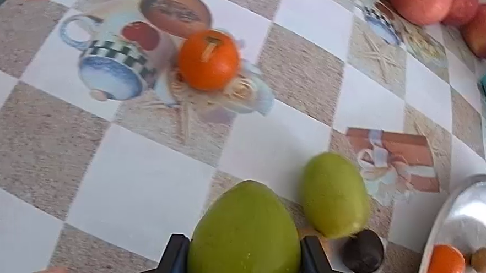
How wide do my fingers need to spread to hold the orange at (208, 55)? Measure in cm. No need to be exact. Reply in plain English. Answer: The estimated width of the orange at (208, 55) is 4 centimeters.
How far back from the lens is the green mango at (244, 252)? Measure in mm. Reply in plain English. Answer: The camera is separated from the green mango at (244, 252) by 100 millimeters.
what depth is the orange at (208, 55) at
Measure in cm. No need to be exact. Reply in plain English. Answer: The depth of the orange at (208, 55) is 18 centimeters.
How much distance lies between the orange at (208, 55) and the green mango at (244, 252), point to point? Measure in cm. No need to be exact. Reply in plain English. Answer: Going straight from the orange at (208, 55) to the green mango at (244, 252) covers 12 centimeters.
